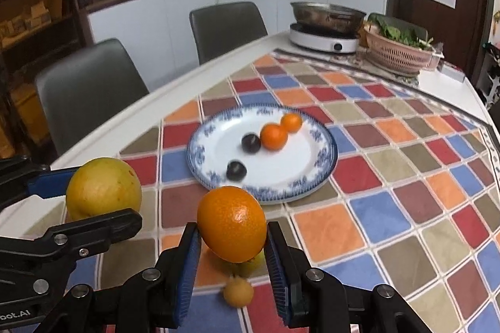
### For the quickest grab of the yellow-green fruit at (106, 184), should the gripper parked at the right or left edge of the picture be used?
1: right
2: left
2

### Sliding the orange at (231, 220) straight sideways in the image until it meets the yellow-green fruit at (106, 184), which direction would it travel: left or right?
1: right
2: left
2

